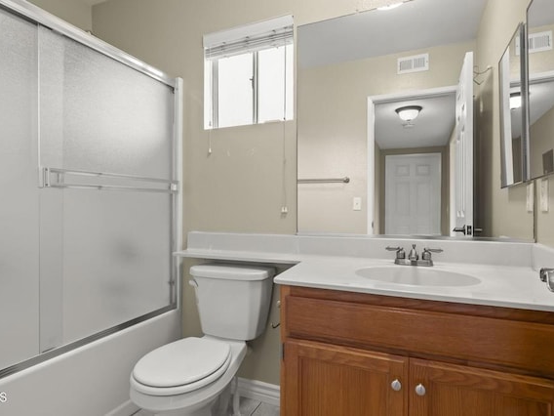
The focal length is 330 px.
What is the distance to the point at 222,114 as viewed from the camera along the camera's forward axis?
2.03 metres

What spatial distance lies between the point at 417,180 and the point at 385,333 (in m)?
0.81

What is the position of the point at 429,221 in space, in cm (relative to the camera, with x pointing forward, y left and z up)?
(160, -74, -6)

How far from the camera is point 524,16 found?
1.28 meters

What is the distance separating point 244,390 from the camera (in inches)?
75.6

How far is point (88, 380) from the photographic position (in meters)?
1.52

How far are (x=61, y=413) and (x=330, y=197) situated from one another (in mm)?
1560

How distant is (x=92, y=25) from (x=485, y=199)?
9.20 ft

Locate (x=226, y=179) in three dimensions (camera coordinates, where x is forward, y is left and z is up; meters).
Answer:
(2.00, 0.30, 0.17)

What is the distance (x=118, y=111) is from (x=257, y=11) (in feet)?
3.19

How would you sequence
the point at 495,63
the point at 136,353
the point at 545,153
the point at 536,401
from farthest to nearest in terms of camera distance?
1. the point at 136,353
2. the point at 495,63
3. the point at 545,153
4. the point at 536,401

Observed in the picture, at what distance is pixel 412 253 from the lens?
59.3 inches

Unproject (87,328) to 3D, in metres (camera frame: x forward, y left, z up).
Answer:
(1.55, 0.89, -0.57)

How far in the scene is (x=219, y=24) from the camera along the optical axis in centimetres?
200

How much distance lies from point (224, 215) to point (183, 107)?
0.74 m

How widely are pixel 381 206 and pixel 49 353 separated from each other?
1.63 metres

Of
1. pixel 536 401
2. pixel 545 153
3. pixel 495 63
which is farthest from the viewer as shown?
pixel 495 63

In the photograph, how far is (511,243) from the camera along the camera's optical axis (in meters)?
1.43

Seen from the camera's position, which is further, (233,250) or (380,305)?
(233,250)

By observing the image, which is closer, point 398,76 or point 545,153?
point 545,153

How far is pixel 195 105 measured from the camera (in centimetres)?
208

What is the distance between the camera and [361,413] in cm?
113

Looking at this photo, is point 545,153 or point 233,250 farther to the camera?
point 233,250
